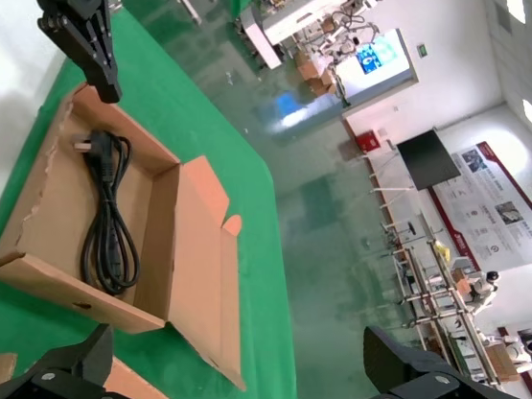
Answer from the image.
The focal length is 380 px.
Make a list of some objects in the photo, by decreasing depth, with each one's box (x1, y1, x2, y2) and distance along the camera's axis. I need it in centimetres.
- red box: [356, 130, 381, 153], 640.2 cm
- black monitor screen: [398, 130, 460, 191], 570.2 cm
- open cardboard box: [294, 51, 319, 81], 538.7 cm
- white poster board: [428, 142, 532, 271], 509.9 cm
- metal frame rack: [392, 238, 500, 387], 452.7 cm
- black power cable: [75, 130, 140, 295], 41.8 cm

